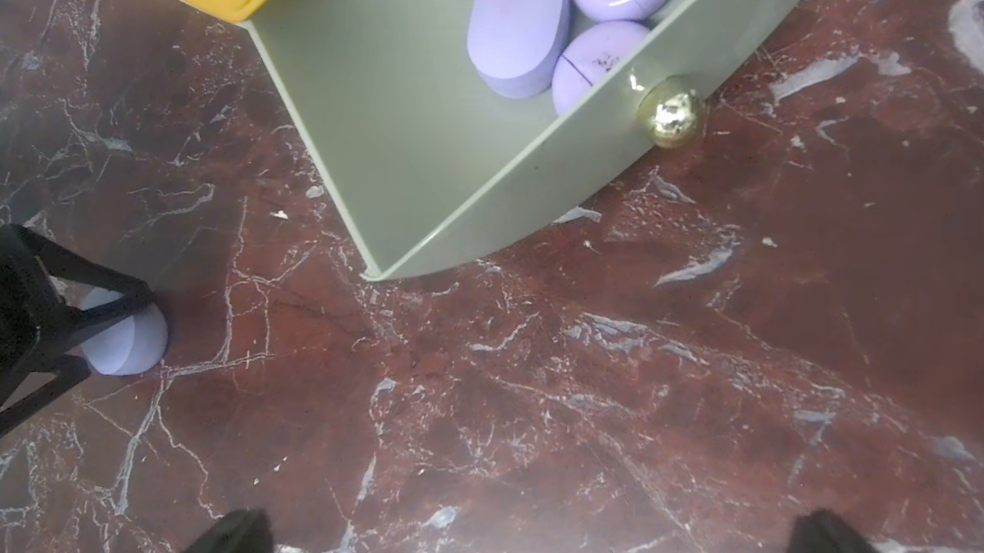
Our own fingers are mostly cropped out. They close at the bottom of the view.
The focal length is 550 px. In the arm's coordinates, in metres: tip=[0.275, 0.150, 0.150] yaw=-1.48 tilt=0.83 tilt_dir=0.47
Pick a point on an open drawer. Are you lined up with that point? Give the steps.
Open drawer: pixel (476, 201)
Where the gripper would land, going straight down: (658, 462)
Offset right in the picture ≈ -0.036 m
Offset up in the picture ≈ 0.078 m
Picture right, in the arm's axes = (cos(yaw), sin(yaw)) = (cos(-1.48), sin(-1.48)) = (0.091, -0.996)
Picture up, in the arm's axes = (-sin(yaw), cos(yaw)) = (0.996, 0.091)
Move = offset right × picture right + offset up × picture up = -0.036 × (0.091, -0.996) + 0.078 × (0.996, 0.091) = (0.074, 0.043) m
Goal = tip + move = (0.275, 0.150) + (0.074, 0.043) = (0.349, 0.193) m
Distance to move = √(0.074² + 0.043²) = 0.086 m
Lined up (within 0.02 m)? 0.086 ≥ 0.02, so no
